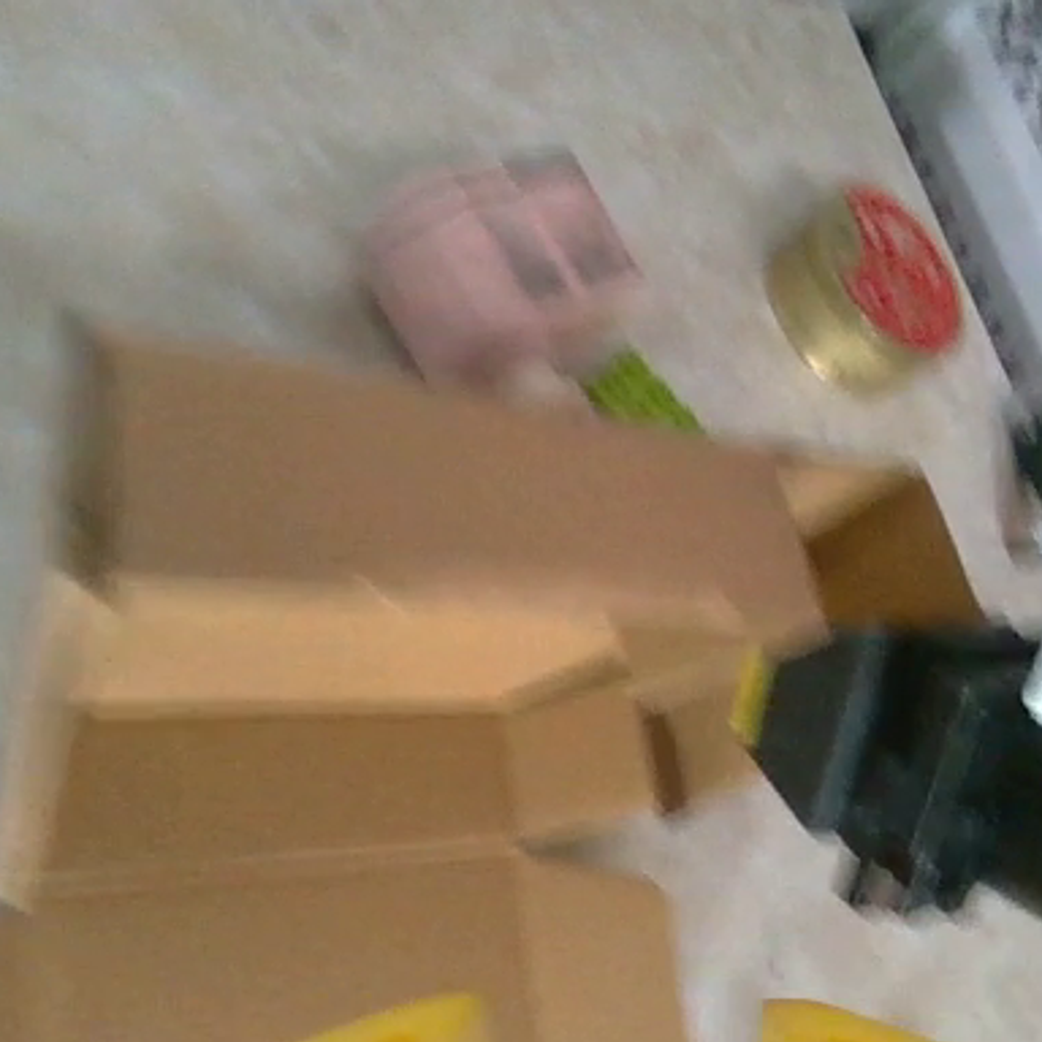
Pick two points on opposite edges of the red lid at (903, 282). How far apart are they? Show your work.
Actual size ≈ 8.0 cm
Endpoints: (850, 212), (949, 344)
Size in the image = sqrt((949 - 850)^2 + (344 - 212)^2) = 165 px
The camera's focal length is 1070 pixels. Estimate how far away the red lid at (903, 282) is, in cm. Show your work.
Distance from the camera = focal length * actual size / size in the image = 1070 * 8.0 / 165 = 51.9 cm
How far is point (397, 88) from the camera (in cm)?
42.8
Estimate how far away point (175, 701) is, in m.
0.303
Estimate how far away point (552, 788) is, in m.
0.346
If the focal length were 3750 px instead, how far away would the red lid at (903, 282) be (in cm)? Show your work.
Distance from the camera = focal length * actual size / size in the image = 3750 * 8.0 / 165 = 181.8 cm
